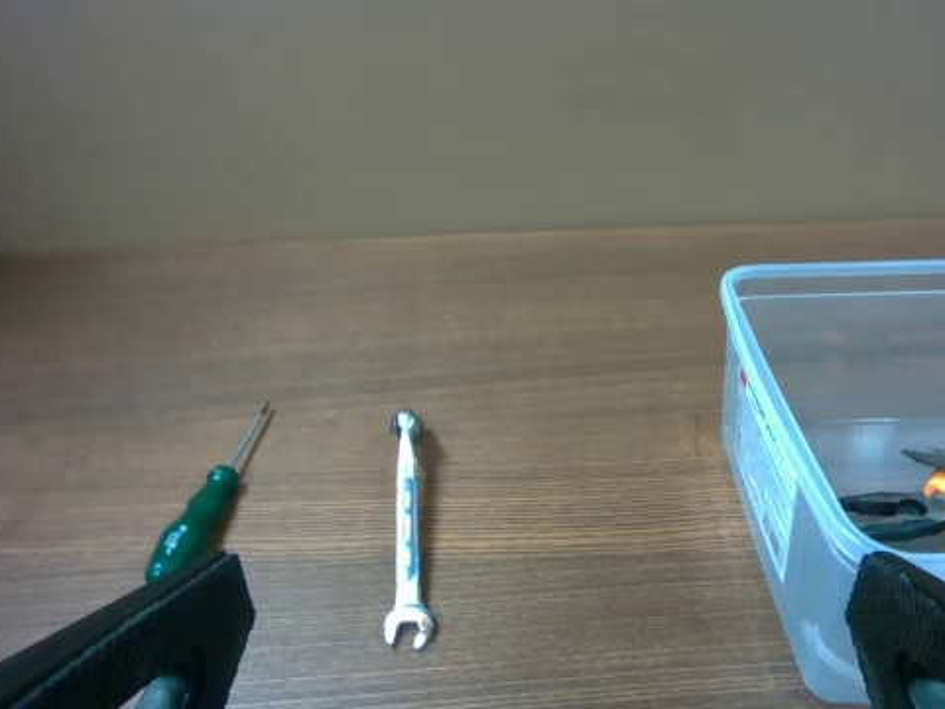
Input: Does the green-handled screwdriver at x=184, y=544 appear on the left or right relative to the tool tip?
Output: left
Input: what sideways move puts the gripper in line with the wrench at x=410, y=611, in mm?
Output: 61 left
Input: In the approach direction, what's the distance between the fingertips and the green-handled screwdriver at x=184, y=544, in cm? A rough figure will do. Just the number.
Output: 15
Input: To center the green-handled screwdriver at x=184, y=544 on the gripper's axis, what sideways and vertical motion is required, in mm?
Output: 172 left / 135 down
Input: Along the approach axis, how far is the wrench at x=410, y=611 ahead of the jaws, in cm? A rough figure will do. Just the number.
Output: 12
